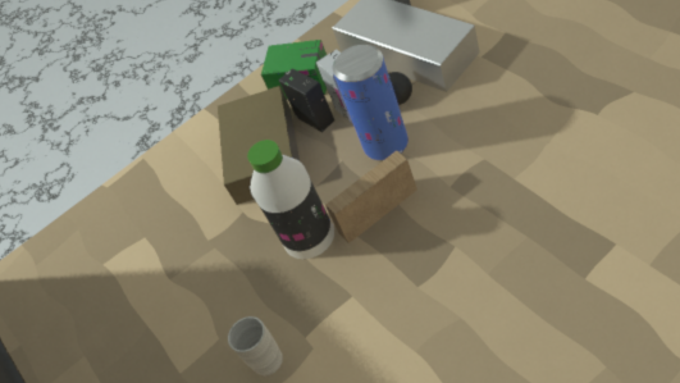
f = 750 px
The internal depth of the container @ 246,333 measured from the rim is 5 centimetres.
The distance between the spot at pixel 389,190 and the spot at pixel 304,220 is 10 centimetres.
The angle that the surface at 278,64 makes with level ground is 0 deg.
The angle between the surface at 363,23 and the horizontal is 0 deg.
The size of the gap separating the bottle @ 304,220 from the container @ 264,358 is 10 centimetres.
